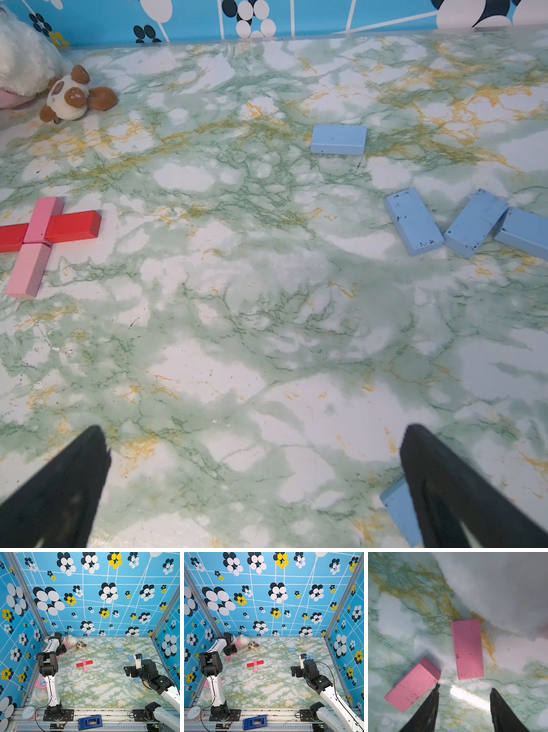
gripper approach offset of the pink stem located at (x=29, y=271) ... 24.9 cm.
left or right from the gripper to the pink stem located at (x=29, y=271) ... Left.
